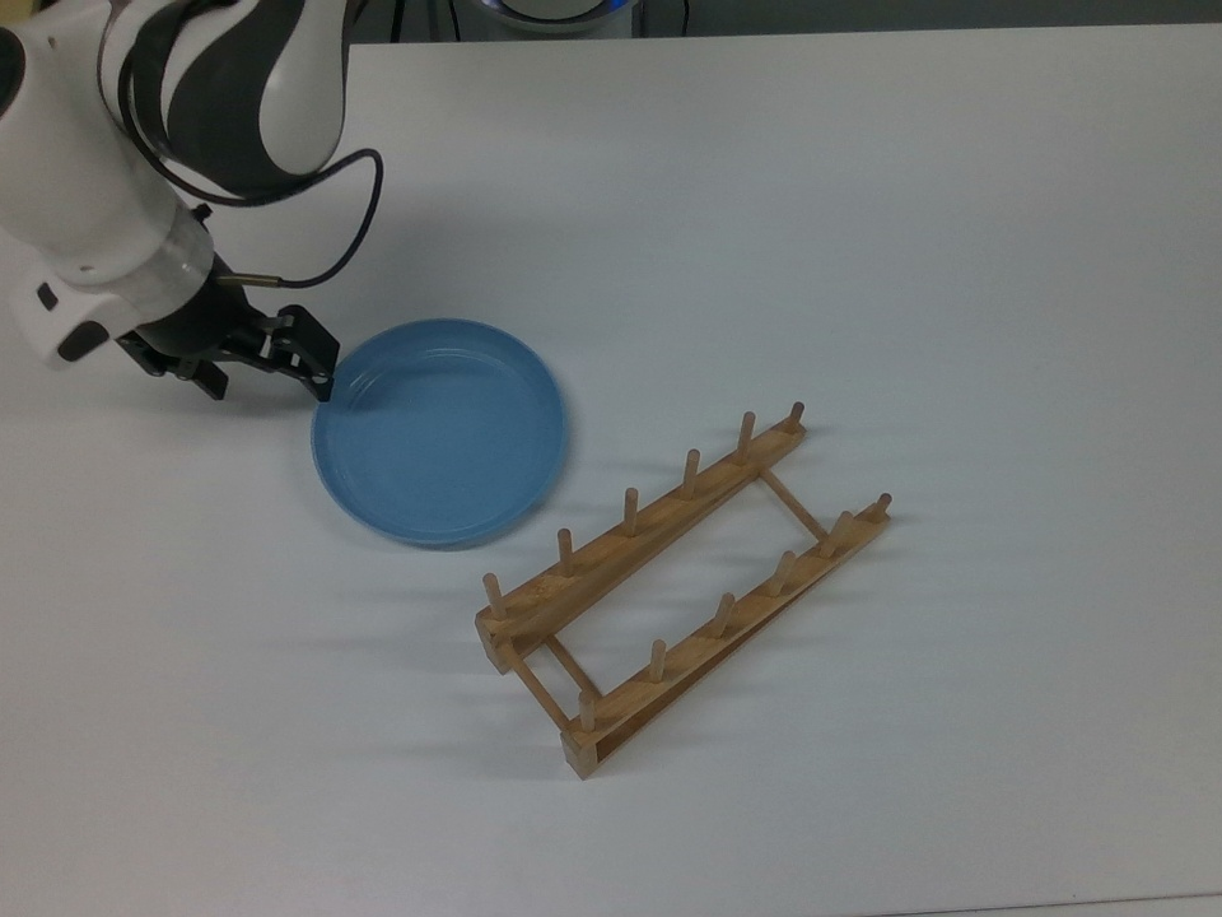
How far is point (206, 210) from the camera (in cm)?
73.1
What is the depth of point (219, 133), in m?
0.60
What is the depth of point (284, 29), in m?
0.60
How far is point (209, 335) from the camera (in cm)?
75.9
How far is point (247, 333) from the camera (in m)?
0.79
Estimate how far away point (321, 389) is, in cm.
87.0
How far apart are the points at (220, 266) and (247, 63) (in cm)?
19.1
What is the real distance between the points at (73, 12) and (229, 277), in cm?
19.3
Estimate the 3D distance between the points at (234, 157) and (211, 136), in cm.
1.5
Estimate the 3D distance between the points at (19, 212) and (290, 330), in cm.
20.2
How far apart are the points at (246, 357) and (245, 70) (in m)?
0.26
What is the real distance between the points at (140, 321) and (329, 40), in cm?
21.9
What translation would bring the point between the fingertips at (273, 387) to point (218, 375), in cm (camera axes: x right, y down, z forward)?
-4.3, -1.0, -0.1
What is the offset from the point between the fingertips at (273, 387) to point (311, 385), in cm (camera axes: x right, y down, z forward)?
4.1, 0.0, -3.8
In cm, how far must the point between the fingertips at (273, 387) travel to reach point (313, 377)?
6.1
